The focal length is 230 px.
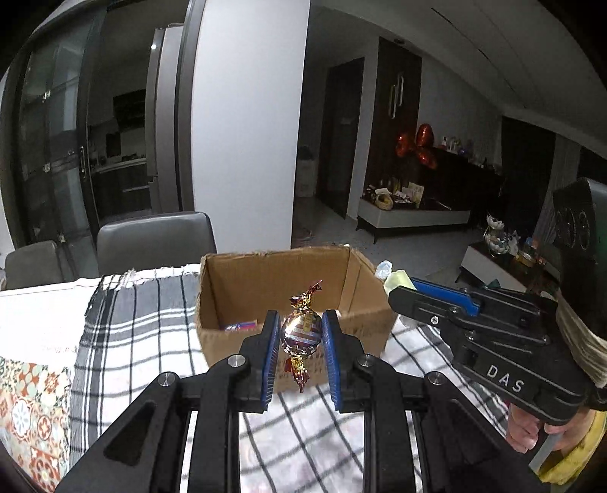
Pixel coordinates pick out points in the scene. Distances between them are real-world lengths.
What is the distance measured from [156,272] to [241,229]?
0.904 m

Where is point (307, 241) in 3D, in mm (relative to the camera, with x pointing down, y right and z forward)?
(-127, 51, 1826)

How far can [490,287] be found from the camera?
0.441 feet

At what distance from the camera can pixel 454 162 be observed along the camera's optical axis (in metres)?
2.469

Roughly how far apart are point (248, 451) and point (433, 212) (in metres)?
2.921

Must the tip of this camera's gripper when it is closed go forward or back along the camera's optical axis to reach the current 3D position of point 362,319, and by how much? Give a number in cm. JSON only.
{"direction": "forward", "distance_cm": 11.2}

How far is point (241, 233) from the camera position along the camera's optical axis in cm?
139.4

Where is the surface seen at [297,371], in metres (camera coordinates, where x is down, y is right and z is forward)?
(0.059, -0.002, 0.112)

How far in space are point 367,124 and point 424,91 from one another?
95.7cm

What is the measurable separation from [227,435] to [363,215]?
2573 millimetres

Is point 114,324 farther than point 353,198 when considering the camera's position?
No

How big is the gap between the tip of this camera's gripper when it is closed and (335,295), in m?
0.291

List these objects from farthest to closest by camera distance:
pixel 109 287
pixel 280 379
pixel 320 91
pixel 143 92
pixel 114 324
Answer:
pixel 320 91
pixel 143 92
pixel 109 287
pixel 114 324
pixel 280 379

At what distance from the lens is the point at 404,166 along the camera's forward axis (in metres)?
2.359

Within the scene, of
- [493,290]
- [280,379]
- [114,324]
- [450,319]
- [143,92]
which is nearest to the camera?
[450,319]

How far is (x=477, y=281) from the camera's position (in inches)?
64.08

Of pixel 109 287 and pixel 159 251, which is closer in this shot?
pixel 109 287

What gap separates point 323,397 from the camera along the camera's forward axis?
292 mm

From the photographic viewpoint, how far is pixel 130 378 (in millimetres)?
261

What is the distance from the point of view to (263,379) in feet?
0.241

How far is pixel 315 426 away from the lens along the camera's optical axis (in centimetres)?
25.2

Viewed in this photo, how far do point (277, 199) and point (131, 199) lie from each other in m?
2.517

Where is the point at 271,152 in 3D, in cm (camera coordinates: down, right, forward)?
(-58.8, -16.6, 119.8)

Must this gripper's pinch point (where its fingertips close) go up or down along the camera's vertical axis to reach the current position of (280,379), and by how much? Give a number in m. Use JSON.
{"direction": "down", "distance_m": 0.120}

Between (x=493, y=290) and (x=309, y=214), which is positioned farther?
(x=309, y=214)

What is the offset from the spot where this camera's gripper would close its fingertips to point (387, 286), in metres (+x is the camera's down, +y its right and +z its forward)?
(-0.014, 0.062, 0.026)

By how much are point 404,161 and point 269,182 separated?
1.847 metres
